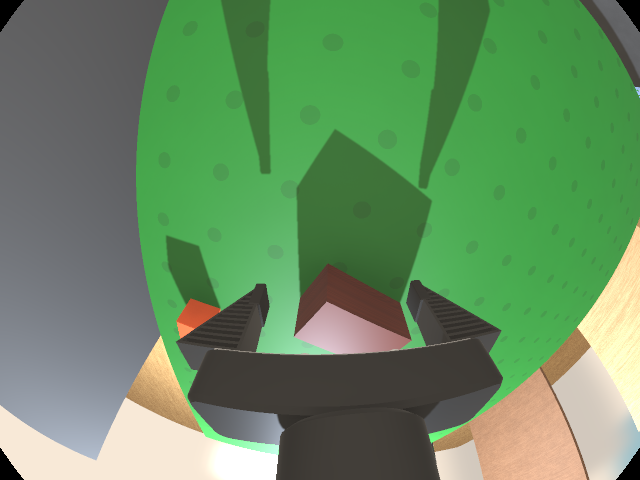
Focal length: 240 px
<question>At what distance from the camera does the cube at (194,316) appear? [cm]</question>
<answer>17.9 centimeters.</answer>
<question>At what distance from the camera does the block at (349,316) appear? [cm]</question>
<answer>13.8 centimeters.</answer>
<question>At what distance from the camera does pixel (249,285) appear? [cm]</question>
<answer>18.3 centimeters.</answer>
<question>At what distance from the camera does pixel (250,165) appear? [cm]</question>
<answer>13.8 centimeters.</answer>
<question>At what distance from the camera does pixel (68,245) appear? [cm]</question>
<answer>28.3 centimeters.</answer>
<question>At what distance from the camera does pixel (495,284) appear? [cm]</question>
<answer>17.5 centimeters.</answer>
